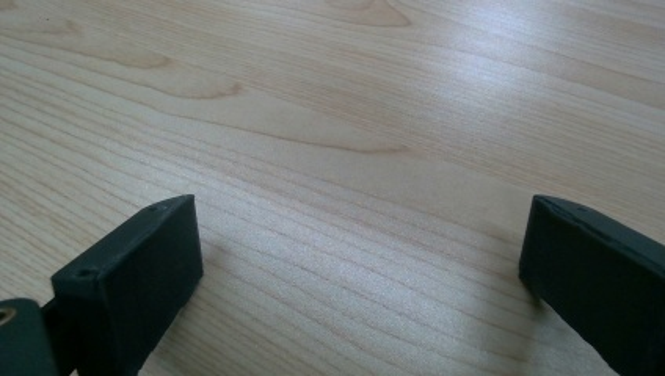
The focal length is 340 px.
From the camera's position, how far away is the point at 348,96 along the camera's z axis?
0.128m

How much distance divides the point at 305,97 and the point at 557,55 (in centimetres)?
10.4

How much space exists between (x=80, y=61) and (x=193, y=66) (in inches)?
1.83

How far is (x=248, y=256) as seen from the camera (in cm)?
10.2

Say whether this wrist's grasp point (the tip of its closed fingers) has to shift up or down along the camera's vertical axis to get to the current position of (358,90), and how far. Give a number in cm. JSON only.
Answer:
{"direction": "up", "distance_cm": 4.6}

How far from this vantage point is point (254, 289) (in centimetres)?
9.8

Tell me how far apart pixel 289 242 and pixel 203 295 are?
29 millimetres

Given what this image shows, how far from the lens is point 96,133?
12.1 cm

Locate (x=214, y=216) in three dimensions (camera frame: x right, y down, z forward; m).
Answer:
(-0.037, 0.009, 0.108)

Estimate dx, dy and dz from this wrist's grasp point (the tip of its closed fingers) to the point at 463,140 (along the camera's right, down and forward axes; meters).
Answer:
(0.037, -0.025, 0.007)

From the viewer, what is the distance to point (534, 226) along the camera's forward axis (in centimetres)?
8.0

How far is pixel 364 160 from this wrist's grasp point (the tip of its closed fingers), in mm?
18

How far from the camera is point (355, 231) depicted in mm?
105

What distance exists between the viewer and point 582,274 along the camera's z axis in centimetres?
6.8

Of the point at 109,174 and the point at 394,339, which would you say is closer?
the point at 394,339

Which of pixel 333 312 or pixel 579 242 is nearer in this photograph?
pixel 579 242

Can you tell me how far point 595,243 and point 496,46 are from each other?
104 millimetres

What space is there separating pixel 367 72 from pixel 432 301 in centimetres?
8.7

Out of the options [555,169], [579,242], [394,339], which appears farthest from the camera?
[555,169]

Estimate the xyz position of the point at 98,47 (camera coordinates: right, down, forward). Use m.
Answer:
(-0.097, -0.059, 0.140)

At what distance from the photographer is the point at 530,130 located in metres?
0.120

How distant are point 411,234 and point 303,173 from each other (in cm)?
4.0

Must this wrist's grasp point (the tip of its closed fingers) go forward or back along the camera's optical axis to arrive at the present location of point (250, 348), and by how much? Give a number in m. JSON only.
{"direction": "back", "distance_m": 0.021}

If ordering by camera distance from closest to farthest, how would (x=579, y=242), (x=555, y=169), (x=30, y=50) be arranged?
(x=579, y=242), (x=555, y=169), (x=30, y=50)

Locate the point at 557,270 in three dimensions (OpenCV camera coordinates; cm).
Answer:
(5.0, 1.8, 7.5)

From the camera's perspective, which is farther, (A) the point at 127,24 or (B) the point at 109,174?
(A) the point at 127,24

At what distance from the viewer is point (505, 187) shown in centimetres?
11.1
